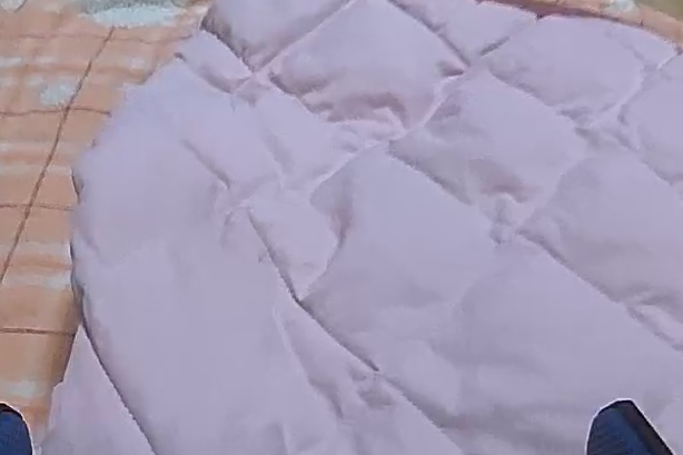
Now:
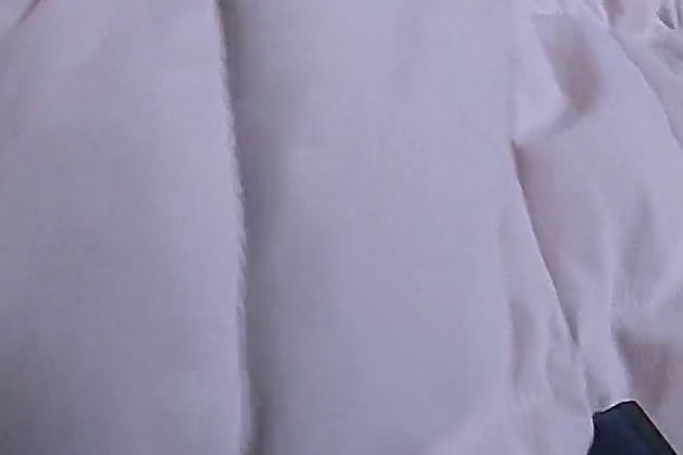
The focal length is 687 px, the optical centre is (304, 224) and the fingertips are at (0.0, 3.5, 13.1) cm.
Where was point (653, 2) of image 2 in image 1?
[430, 76]
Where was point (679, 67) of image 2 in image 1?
[449, 126]
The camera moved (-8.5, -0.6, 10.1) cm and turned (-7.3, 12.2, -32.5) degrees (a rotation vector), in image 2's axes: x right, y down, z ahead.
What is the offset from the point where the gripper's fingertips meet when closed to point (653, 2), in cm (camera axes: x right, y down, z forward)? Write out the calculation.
Same point in image 1: (430, 76)
Lens distortion: too large to triangulate
Estimated depth ≈ 18.4 cm
Right of the camera ≈ 10.7 cm
Down from the camera ≈ -6.8 cm
Offset = (right, down, depth) - fingertips = (10.7, -6.8, 18.4) - (0.0, 3.5, 13.1) = (10.7, -10.3, 5.3) cm
Is that point where the fingertips would close? no
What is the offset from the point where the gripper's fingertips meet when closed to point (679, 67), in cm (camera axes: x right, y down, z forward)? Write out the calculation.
Same point in image 1: (449, 126)
Lens distortion: too large to triangulate
Estimated depth ≈ 16.4 cm
Right of the camera ≈ 10.2 cm
Down from the camera ≈ -4.3 cm
Offset = (right, down, depth) - fingertips = (10.2, -4.3, 16.4) - (0.0, 3.5, 13.1) = (10.2, -7.8, 3.3) cm
Is that point where the fingertips would close? no
